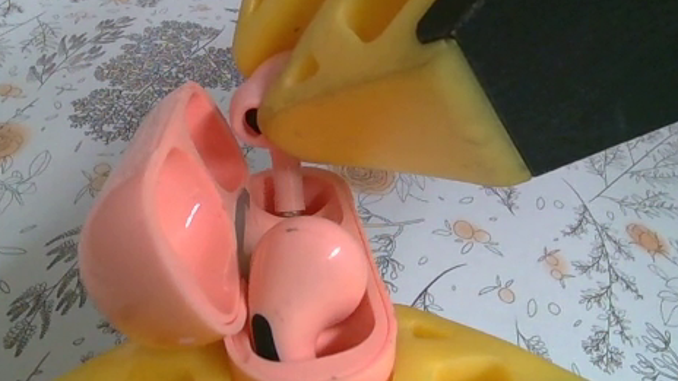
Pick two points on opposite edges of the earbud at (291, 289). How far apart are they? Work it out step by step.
Actual size ≈ 1.4 cm
Endpoints: (249, 289), (366, 289)
Size in pixels = 366 - 249 = 117 px
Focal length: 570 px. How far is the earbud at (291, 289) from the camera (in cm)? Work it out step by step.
Depth = focal length × actual size / size in pixels = 570 × 1.4 / 117 = 6.8 cm
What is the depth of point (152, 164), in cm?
6.6
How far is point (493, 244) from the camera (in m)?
0.297
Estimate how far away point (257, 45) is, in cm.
10.0
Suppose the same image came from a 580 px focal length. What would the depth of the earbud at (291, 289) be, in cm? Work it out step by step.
Depth = focal length × actual size / size in pixels = 580 × 1.4 / 117 = 6.9 cm
